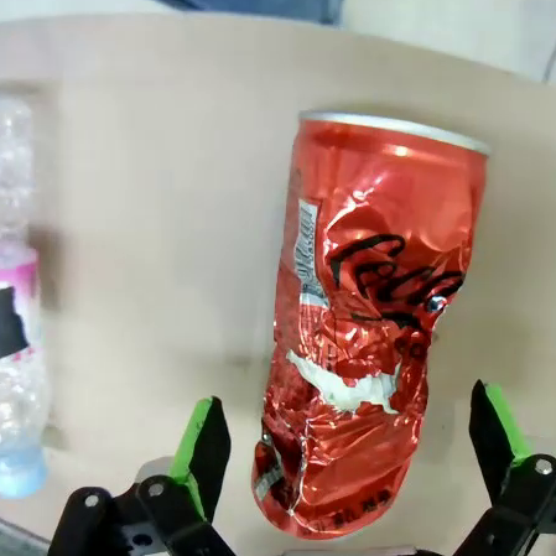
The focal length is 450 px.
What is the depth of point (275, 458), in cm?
12.6
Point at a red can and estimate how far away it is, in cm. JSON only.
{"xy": [370, 326], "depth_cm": 10.7}
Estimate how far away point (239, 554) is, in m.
0.205
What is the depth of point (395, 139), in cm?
9.4
